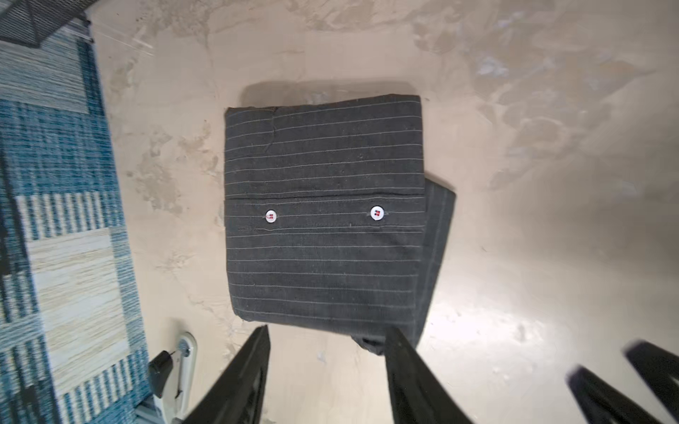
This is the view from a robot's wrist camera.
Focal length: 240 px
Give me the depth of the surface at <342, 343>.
292 millimeters
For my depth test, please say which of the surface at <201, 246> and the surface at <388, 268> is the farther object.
the surface at <201, 246>
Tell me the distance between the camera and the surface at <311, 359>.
312 millimeters
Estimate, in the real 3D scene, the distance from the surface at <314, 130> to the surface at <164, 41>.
297 millimeters
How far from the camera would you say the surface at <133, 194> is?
417 millimeters
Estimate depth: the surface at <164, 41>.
346 millimeters
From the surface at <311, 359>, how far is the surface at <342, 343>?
53 millimeters
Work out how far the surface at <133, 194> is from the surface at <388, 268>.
449 millimeters
